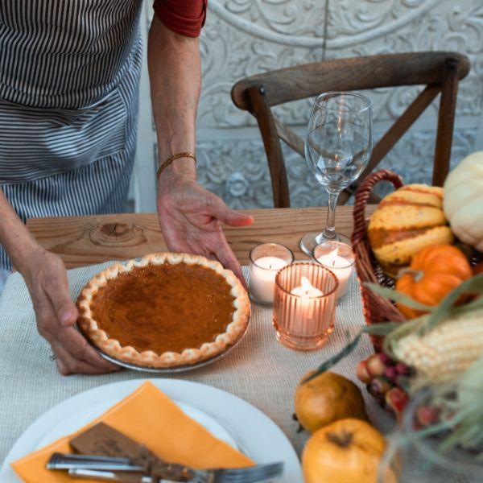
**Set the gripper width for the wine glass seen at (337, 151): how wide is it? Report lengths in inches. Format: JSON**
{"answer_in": 3.9}

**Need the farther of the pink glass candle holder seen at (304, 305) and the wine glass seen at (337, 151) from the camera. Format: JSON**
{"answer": "wine glass"}

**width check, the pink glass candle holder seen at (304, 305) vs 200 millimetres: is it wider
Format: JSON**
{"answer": false}

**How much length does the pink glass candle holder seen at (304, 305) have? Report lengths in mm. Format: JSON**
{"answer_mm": 114}

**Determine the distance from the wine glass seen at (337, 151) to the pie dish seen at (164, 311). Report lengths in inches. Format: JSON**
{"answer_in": 15.2}

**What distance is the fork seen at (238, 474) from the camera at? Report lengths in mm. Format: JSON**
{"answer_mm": 1105}

